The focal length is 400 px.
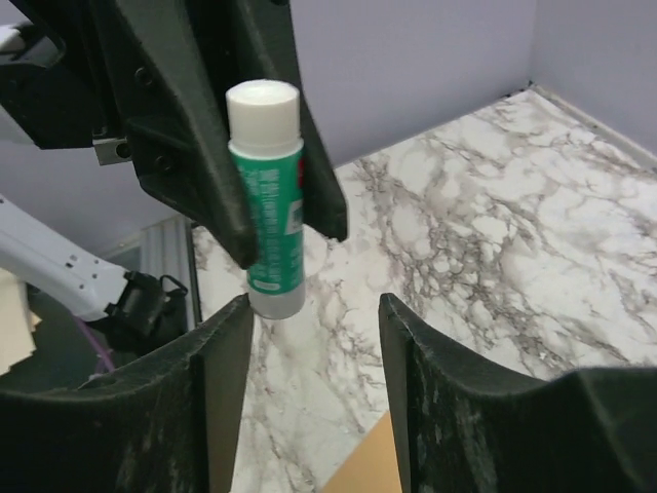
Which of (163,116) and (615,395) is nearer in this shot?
(615,395)

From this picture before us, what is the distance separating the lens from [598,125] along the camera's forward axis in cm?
67.7

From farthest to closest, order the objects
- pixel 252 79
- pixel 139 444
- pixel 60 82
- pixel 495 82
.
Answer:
pixel 495 82 > pixel 60 82 > pixel 252 79 > pixel 139 444

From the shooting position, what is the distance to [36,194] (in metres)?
0.679

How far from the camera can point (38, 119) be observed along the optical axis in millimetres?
232

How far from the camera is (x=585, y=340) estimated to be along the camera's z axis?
46.3 centimetres

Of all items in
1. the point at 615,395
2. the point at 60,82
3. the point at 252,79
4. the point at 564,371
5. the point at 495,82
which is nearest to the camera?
the point at 615,395

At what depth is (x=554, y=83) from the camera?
75.5 cm

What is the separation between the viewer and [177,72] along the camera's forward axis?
0.107 m

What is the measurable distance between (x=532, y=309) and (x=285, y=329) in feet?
1.073

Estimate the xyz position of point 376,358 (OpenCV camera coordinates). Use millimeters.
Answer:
(57, 139, 512)

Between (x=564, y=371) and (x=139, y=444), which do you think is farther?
(x=564, y=371)

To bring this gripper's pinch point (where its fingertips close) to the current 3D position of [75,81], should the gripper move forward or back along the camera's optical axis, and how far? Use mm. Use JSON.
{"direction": "forward", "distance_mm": 58}

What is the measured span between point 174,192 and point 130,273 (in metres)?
0.408

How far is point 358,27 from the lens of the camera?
646 mm

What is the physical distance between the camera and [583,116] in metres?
0.698

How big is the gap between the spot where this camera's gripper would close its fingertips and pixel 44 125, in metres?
0.207

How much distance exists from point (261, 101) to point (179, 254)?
2.238 ft

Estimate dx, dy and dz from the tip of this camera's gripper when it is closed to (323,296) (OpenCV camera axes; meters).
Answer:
(-0.006, 0.049, 0.444)

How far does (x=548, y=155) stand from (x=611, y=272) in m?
0.238

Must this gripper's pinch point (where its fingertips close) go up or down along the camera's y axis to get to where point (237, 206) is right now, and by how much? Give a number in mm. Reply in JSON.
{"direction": "up", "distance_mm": 30}

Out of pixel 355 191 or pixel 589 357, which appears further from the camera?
pixel 355 191

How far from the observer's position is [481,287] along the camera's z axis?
0.539 meters

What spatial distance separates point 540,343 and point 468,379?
46.9 centimetres

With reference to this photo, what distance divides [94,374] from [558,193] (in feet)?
2.459

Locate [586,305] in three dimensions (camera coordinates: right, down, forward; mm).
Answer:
(312, 69, 488)

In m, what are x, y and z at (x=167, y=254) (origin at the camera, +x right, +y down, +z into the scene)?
(-0.298, 0.009, 0.731)
